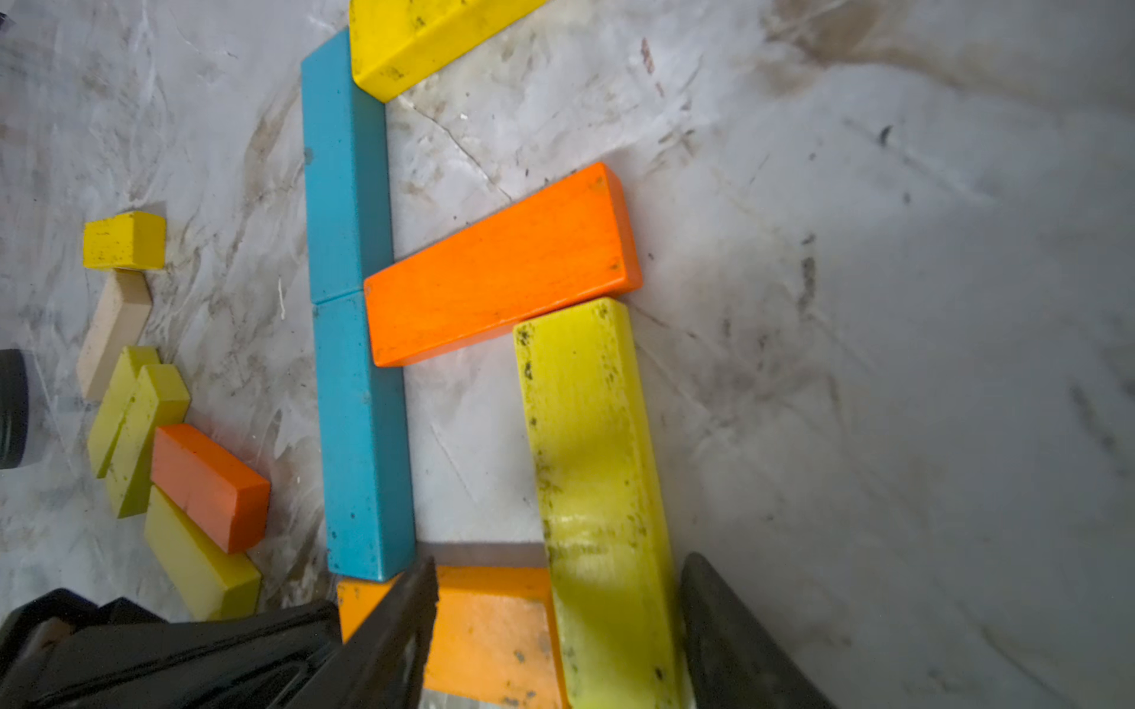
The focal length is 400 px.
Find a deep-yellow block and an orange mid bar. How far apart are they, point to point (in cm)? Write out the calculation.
Deep-yellow block: pixel (585, 409), depth ≈ 9.4 cm
Orange mid bar: pixel (550, 254), depth ≈ 10.0 cm
Offset across the image ≈ 3.6 cm
Depth offset = 10.0 - 9.4 = 0.6 cm
Total distance = √(offset across the image² + depth offset²) = √(3.6² + 0.6²) = 3.6 cm
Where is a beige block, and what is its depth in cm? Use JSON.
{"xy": [124, 303], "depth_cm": 24.1}
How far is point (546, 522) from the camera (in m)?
0.10
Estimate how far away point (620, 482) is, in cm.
9.0
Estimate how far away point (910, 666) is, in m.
0.08
